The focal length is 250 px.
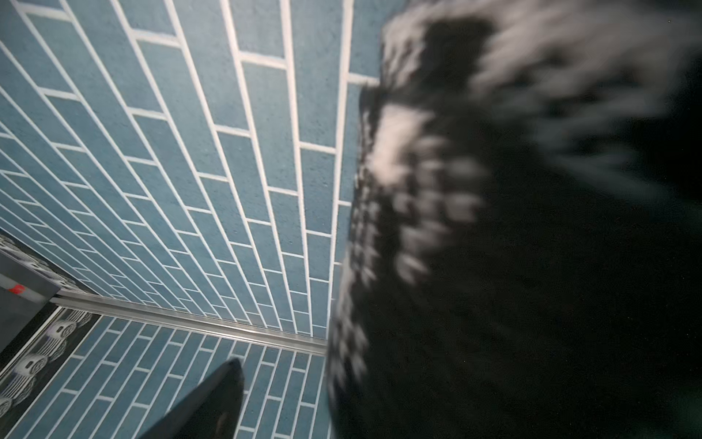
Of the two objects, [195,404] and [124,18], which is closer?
[195,404]

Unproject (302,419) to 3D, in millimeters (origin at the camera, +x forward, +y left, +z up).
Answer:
(537, 106, -398)

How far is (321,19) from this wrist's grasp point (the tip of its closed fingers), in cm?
19.9

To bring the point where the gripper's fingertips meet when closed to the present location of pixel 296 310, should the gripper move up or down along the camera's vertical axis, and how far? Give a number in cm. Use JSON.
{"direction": "down", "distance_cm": 12.8}

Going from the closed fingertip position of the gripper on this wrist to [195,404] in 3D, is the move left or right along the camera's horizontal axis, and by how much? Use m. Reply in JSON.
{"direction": "left", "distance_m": 0.045}

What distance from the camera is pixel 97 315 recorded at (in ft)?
2.115

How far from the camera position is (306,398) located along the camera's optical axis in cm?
56.2

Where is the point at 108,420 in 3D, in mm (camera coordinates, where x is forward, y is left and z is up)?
(517, 512, -385)

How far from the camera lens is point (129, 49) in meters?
0.207

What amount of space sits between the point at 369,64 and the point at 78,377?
86.0 cm

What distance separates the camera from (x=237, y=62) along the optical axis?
201 mm

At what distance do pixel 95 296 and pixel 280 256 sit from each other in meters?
0.600

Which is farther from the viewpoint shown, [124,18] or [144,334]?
[144,334]

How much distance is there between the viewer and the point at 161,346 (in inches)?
24.10

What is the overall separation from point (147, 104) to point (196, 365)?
57.5 centimetres

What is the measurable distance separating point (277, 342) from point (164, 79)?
1.858 ft

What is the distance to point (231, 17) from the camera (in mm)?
178

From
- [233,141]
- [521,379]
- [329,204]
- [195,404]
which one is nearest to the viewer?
[521,379]

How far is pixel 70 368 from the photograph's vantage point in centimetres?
56.9

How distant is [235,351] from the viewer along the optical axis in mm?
613

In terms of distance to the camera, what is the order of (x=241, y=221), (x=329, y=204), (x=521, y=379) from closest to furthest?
(x=521, y=379) < (x=329, y=204) < (x=241, y=221)

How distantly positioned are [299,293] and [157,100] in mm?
362

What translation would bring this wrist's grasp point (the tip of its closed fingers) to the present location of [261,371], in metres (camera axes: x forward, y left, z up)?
(0.496, 0.216, -0.279)

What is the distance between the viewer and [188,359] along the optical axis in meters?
0.597

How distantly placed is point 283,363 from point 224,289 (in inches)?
9.01

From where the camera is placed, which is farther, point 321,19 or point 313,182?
point 313,182

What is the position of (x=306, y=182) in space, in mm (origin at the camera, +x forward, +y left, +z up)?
(290, 52, 46)
